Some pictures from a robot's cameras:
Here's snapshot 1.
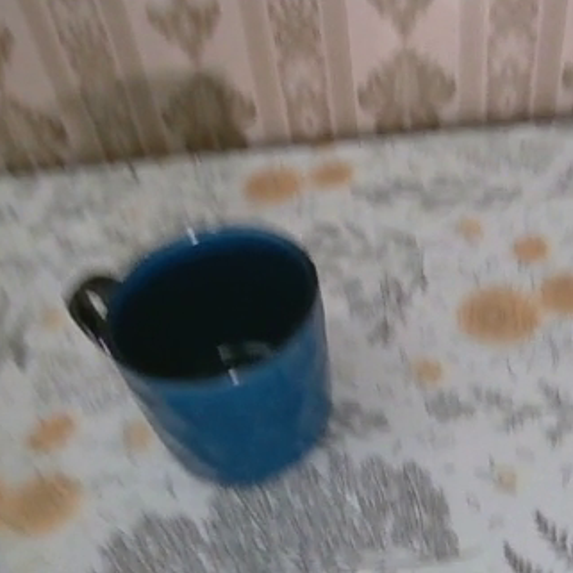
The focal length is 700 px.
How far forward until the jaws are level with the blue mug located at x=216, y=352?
22.0 cm

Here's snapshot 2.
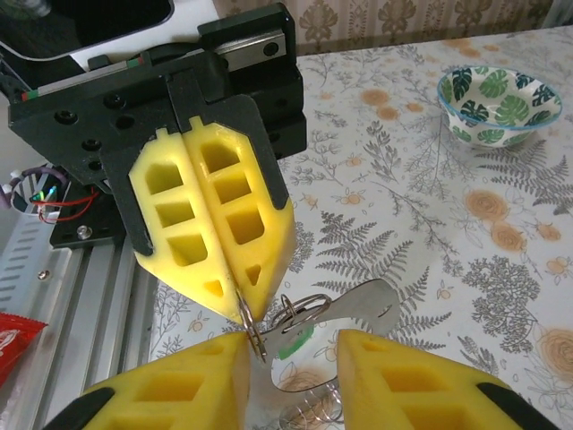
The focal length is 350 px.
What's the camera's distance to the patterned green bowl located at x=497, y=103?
41.9 cm

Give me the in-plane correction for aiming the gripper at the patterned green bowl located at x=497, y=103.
Right by 25.4 cm, up by 1.7 cm

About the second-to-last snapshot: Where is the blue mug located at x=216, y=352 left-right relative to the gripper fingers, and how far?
Left by 4.7 cm

